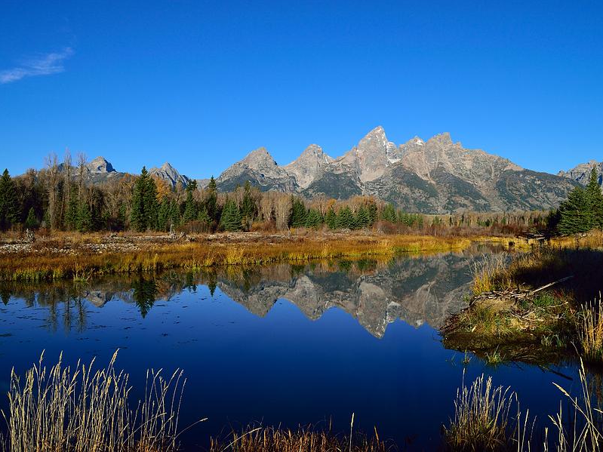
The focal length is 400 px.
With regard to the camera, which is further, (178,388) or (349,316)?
(349,316)

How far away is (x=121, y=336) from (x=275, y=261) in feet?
72.7

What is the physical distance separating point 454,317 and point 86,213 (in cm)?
5524

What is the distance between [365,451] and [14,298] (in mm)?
17395

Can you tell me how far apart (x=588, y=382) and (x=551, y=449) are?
10.0 feet

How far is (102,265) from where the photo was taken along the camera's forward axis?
2391cm

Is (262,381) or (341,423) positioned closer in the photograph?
(341,423)

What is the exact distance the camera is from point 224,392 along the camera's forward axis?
798 centimetres

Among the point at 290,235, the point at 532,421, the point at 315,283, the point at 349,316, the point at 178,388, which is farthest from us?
the point at 290,235

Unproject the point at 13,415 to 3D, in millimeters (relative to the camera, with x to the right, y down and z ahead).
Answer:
(-3035, 1998, 4341)

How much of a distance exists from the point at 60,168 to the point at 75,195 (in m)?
20.4

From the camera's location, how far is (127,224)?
67.9m

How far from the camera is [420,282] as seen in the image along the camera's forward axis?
24.5 metres

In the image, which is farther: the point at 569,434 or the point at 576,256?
the point at 576,256

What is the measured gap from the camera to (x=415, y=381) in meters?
8.59

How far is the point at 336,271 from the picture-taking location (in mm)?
30136

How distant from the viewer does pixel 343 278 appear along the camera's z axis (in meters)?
26.5

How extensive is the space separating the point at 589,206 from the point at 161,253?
47.9 m

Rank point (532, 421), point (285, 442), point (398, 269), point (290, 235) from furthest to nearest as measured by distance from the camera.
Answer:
point (290, 235) > point (398, 269) > point (532, 421) > point (285, 442)

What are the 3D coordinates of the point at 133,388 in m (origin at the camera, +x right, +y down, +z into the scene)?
(-3.29, 3.21, 8.02)

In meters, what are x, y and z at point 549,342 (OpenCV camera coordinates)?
(6.26, 2.94, 9.98)

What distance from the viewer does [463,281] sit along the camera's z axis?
2365 cm

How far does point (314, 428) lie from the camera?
6131mm
